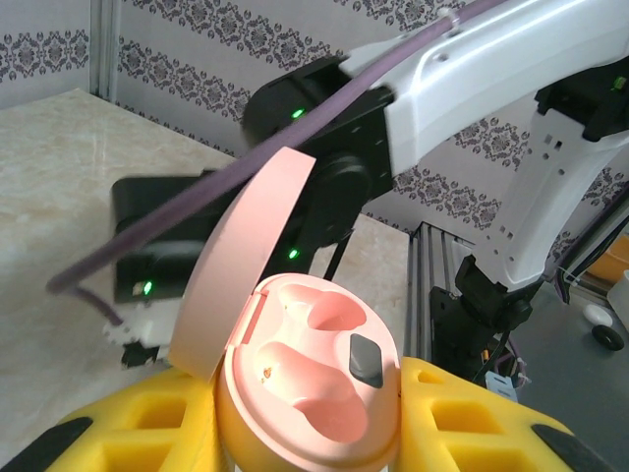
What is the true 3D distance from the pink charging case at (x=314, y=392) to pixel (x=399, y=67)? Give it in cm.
I get 17.3cm.

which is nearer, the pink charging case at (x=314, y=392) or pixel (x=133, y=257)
The closer one is the pink charging case at (x=314, y=392).

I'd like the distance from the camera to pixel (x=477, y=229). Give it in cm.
77.6cm or so.

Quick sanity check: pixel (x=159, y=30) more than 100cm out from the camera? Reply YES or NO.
NO

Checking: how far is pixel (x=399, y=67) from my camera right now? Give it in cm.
That's 19.7cm.

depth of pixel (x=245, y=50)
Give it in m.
0.713m or so.

